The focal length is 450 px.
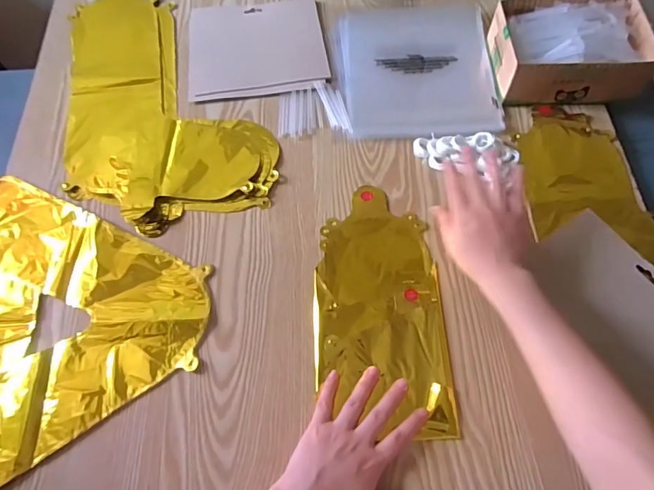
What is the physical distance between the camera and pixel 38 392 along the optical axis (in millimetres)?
482

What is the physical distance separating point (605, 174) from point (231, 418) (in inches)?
20.89

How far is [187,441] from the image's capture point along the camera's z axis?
0.457 meters

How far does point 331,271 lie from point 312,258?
30 millimetres

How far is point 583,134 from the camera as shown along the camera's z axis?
1.923ft

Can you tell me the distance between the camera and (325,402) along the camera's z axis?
0.457 meters

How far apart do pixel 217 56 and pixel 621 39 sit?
0.553 meters

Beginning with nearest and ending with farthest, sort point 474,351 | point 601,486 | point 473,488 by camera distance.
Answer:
point 601,486
point 473,488
point 474,351

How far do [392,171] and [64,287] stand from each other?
41.7cm

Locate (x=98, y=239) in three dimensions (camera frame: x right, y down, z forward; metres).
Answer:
(-0.274, -0.006, 0.550)

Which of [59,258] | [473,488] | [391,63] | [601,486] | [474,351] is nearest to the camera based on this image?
[601,486]

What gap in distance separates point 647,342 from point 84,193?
0.682m

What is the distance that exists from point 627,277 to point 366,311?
29.8 centimetres

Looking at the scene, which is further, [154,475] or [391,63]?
[391,63]

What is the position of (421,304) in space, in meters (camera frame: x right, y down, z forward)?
(0.105, 0.066, 0.505)

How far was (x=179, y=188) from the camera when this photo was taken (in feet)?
1.893

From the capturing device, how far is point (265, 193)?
57.4 centimetres

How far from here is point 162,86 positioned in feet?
2.147

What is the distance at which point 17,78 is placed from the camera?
0.749m

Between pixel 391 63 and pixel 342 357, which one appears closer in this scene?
pixel 342 357

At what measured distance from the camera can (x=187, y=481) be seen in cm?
44.2

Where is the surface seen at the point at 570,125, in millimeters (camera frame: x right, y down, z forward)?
(321, -158, 593)

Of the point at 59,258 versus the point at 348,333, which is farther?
the point at 59,258
